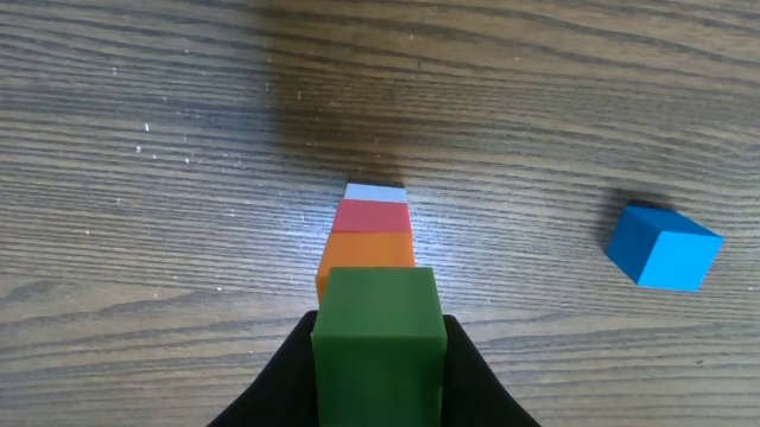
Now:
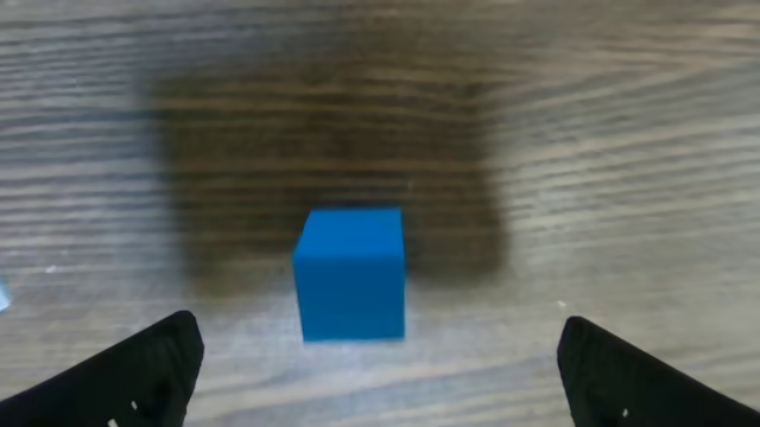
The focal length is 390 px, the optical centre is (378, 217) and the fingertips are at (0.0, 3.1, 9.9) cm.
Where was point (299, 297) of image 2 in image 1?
[654, 257]
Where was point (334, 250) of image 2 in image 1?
[682, 232]
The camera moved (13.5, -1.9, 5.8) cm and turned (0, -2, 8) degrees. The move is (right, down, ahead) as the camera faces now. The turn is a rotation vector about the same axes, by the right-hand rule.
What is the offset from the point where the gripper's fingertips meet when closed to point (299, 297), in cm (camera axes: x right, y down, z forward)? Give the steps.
Same point in image 1: (654, 257)
Lens distortion: small
Corrected for the turn = (654, 257) rotated by (0, 2, -8) degrees = (678, 217)
Disparity in x = 678 − 299 = 379 px
Pixels from centre = 678 − 378 = 300 px
Depth = (focal length × move right − pixels from centre × move ahead) / disparity = (390 × 13.5 − 300 × 5.8) / 379 = (5265 − 1740) / 379 = 3525 / 379 = 9.3 cm
Right of the camera = (x − centre x) × depth / focal length = (299 − 378) × 9.3 / 390 = -1.9 cm
Down from the camera = (y − centre y) × depth / focal length = (297 − 217) × 9.3 / 390 = 1.9 cm
From the fingertips = (right, down, depth) − fingertips = (-1.9, 1.9, 9.3) − (0.0, 3.1, 9.9) = (-1.9, -1.2, -0.6) cm
Is that point where the fingertips would close? maybe
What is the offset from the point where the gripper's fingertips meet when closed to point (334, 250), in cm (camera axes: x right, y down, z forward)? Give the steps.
Same point in image 1: (682, 232)
Lens distortion: small
Corrected for the turn = (682, 232) rotated by (0, 2, -8) degrees = (704, 188)
Disparity in x = 704 − 334 = 370 px
Pixels from centre = 704 − 378 = 326 px
Depth = (focal length × move right − pixels from centre × move ahead) / disparity = (390 × 13.5 − 326 × 5.8) / 370 = (5265 − 1890.8) / 370 = 3374.2 / 370 = 9.1 cm
Right of the camera = (x − centre x) × depth / focal length = (334 − 378) × 9.1 / 390 = -1.0 cm
Down from the camera = (y − centre y) × depth / focal length = (250 − 217) × 9.1 / 390 = 0.8 cm
From the fingertips = (right, down, depth) − fingertips = (-1.0, 0.8, 9.1) − (0.0, 3.1, 9.9) = (-1.0, -2.3, -0.8) cm
Is that point where the fingertips would close? no
